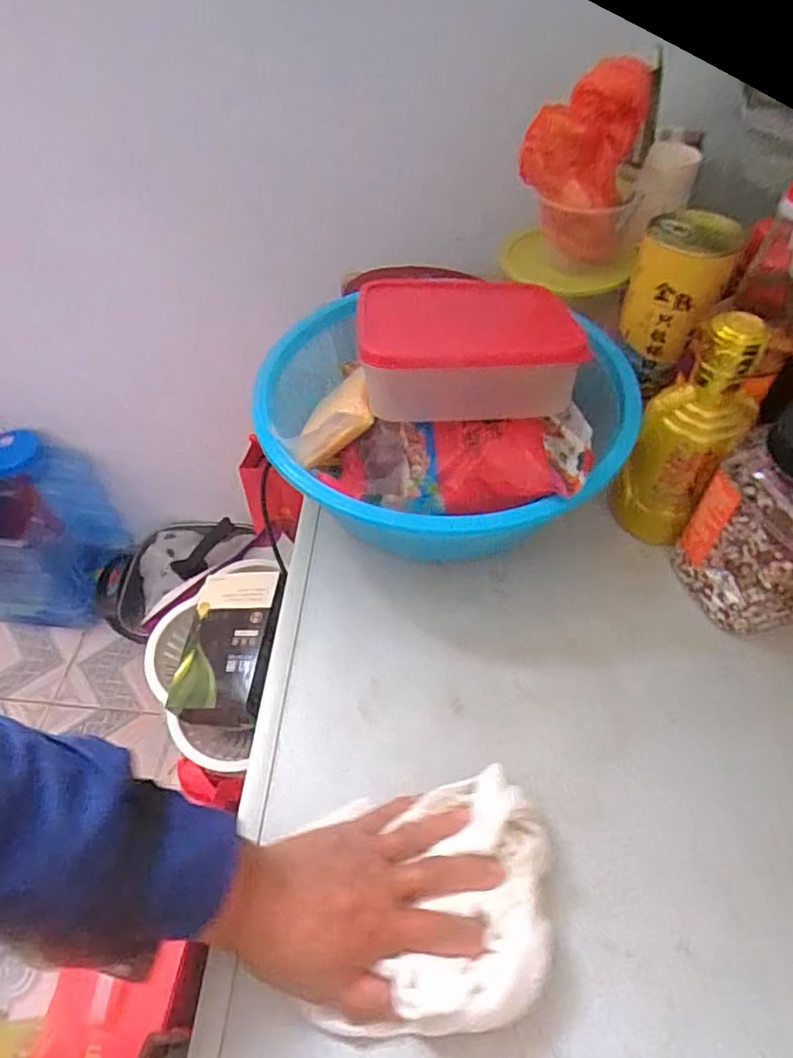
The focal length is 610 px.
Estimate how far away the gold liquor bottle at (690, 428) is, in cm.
51.6
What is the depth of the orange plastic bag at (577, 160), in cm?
59.1
